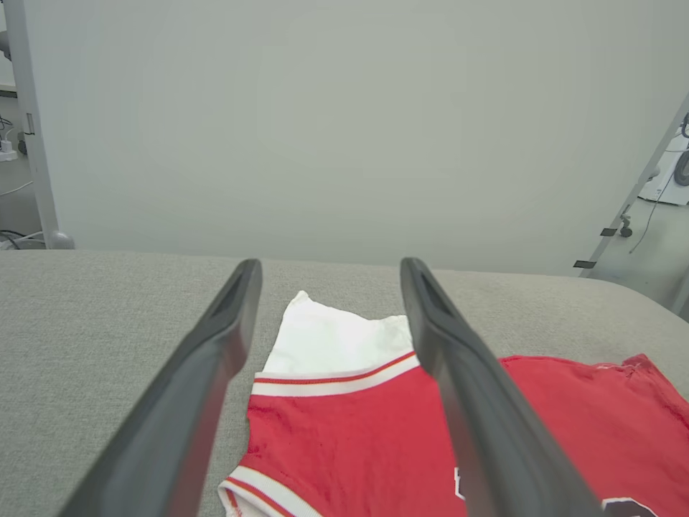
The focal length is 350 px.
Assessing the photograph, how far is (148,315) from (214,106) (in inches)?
15.02

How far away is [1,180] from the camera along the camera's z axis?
47.86 inches

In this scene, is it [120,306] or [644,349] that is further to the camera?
[644,349]

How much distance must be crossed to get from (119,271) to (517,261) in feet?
2.686

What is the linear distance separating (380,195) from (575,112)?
15.76 inches

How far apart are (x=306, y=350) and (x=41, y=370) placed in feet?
0.682

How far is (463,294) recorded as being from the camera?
0.481m

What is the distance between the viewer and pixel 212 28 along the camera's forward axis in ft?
1.599

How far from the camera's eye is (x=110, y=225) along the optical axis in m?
0.617

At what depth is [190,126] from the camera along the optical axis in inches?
21.84

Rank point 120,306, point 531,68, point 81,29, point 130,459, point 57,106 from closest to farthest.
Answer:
point 130,459
point 120,306
point 81,29
point 57,106
point 531,68

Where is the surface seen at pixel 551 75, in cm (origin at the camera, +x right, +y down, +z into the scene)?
(36.8, -32.6, 63.0)

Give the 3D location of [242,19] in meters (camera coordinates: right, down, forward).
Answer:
(-0.150, -0.354, 0.489)

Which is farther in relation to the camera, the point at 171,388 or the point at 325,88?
the point at 325,88

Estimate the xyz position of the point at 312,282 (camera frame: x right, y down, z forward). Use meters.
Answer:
(-0.039, 0.029, 0.427)

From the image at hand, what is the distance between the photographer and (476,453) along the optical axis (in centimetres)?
6.2

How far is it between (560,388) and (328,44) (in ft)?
1.786

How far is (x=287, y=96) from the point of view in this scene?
56.1 cm

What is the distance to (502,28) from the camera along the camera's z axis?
56.9cm

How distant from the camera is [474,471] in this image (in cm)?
6.3

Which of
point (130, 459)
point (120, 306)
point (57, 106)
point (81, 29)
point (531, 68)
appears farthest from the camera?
point (531, 68)

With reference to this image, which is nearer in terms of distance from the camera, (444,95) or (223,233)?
(444,95)

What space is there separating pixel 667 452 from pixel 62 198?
86.9cm
